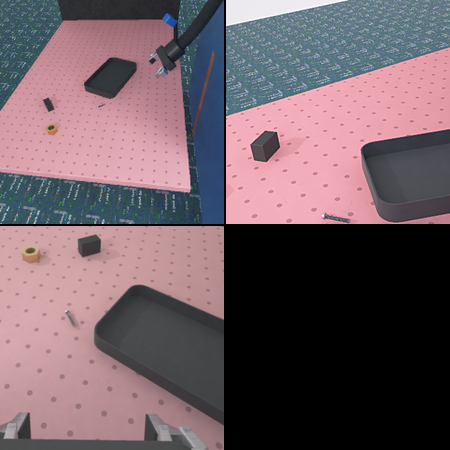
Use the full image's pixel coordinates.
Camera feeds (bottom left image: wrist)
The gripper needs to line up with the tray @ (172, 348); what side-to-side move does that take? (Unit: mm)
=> right 146
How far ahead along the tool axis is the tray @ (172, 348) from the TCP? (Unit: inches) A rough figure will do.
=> 8
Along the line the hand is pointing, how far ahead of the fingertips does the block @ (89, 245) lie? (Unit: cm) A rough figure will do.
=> 39
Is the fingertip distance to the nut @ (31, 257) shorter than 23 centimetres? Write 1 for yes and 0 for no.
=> 0
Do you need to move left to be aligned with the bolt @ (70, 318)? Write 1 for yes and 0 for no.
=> 1
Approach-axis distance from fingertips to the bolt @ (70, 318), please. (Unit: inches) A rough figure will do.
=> 10
